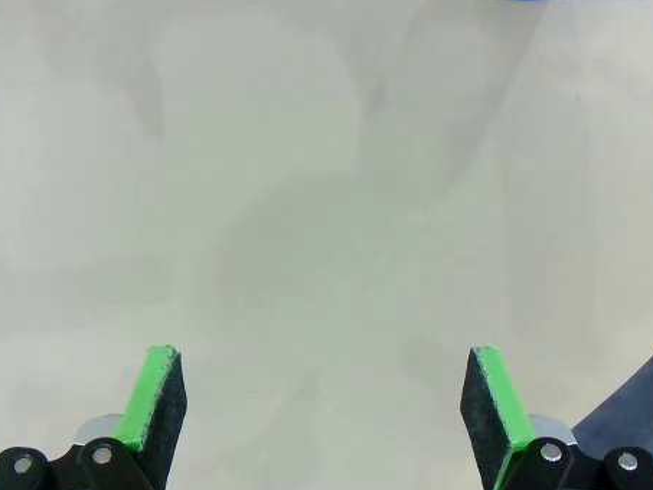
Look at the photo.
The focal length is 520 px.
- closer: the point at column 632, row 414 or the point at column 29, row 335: The point at column 29, row 335
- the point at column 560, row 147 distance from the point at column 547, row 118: 1.7 centimetres
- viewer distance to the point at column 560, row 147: 23.5 centimetres
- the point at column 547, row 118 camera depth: 22.8 centimetres
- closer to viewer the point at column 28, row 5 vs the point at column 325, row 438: The point at column 28, row 5
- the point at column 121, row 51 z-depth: 19.0 centimetres
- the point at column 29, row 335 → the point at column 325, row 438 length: 16.6 centimetres
